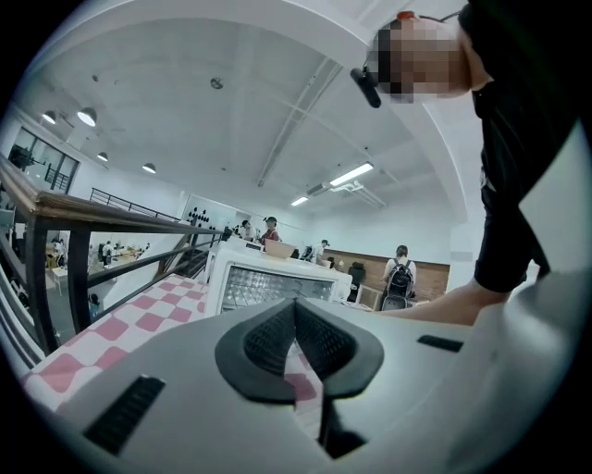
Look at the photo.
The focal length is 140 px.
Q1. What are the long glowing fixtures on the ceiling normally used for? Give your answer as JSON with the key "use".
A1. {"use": "lighting up the room"}

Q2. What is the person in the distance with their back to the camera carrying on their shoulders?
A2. A backpack

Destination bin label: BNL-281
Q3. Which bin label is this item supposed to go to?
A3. It should go to the bin labelled BNL-281.

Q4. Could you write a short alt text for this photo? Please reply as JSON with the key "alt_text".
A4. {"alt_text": "Fisheye view from a gripper over a table with a checked cloth and a white appliance, in a bright hall where several people are standing."}

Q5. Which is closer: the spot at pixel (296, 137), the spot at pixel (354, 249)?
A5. The spot at pixel (296, 137).

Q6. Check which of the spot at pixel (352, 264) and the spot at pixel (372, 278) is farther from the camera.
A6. The spot at pixel (352, 264).

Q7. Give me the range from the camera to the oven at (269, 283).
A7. Approximately 0.58 meters.

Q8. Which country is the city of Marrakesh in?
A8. Marrakesh is in Morocco.

